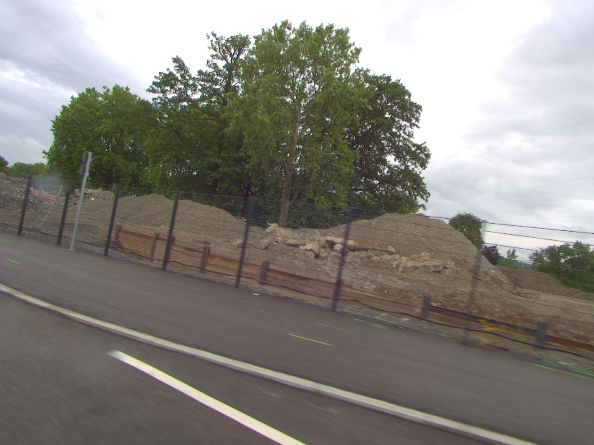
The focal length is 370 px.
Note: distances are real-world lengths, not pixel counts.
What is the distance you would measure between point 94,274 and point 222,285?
8.67 ft

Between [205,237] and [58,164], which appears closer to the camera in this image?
[205,237]

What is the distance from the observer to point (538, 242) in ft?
18.9

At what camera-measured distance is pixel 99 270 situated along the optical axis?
8.62 m

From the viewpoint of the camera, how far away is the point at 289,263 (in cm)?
2219

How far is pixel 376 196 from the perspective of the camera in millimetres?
51971

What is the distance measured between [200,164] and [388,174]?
76.3 feet

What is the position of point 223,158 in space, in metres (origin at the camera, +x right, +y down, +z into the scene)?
(-8.15, -6.84, 41.72)

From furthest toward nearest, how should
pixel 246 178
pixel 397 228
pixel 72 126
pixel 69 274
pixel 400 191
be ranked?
pixel 72 126, pixel 400 191, pixel 246 178, pixel 397 228, pixel 69 274

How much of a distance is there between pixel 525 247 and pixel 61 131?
79.1 metres

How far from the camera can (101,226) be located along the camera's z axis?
23.0 m

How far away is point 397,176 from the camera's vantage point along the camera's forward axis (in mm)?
46134

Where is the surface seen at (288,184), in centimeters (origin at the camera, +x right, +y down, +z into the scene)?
(-82, -364, 3666)

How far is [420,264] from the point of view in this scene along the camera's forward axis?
66.9ft

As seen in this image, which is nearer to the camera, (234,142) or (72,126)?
(234,142)

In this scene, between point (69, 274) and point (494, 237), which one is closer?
point (494, 237)

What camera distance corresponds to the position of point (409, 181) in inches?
1629

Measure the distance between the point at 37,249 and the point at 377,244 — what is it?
1742cm

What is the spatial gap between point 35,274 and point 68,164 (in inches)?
2930

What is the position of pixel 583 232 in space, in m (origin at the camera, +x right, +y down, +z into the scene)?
(4.38, 0.15, 5.42)

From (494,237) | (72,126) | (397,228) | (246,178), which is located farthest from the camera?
(72,126)

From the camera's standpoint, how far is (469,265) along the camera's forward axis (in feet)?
65.8

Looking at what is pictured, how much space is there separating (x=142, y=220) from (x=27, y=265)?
88.3 ft
